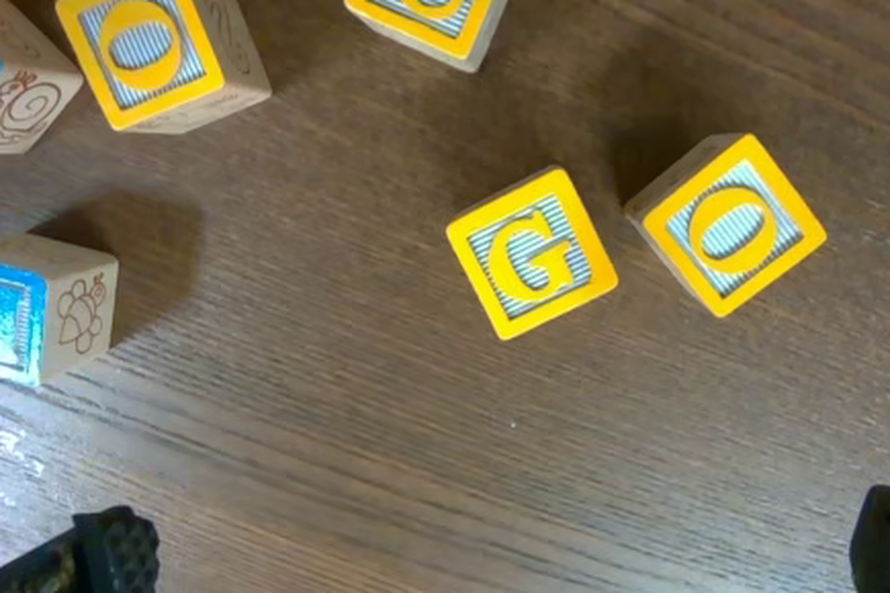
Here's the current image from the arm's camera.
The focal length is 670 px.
Is the claw hovering to the right of the yellow block at (526, 242)? no
In the frame, is the cube at (21, 291) left or right of the gripper jaws? left
